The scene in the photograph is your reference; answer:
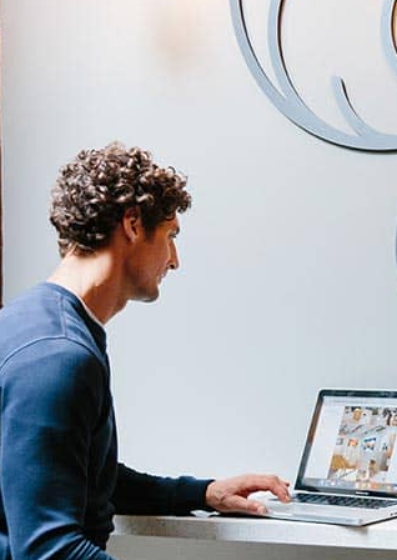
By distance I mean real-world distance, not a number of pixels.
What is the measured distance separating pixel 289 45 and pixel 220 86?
18cm

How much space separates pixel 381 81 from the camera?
8.19 ft

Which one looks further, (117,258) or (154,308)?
(154,308)

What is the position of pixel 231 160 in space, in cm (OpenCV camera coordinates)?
(7, -25, 264)

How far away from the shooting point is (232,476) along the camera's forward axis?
2463mm

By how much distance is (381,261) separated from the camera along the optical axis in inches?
98.0

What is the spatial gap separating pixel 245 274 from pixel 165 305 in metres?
0.20

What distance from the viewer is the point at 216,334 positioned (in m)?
2.65

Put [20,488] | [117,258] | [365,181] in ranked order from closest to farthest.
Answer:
[20,488] < [117,258] < [365,181]

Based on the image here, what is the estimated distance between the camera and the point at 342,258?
2.53m

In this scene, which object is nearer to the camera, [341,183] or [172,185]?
[172,185]

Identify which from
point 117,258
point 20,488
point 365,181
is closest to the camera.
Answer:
point 20,488

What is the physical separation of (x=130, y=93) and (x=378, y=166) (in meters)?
0.61

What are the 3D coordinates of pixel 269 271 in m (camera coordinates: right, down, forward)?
(0.15, -0.02, 2.60)

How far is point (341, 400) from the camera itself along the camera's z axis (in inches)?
96.8

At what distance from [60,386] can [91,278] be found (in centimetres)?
30

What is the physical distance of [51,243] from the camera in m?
2.85

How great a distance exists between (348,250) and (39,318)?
0.86 meters

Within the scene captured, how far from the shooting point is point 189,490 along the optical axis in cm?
226

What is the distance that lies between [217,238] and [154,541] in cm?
69

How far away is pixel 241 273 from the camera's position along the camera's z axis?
2.63 metres

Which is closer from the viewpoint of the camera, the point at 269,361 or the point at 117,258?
the point at 117,258

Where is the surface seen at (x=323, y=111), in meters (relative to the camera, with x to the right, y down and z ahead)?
(0.26, -0.35, 2.55)
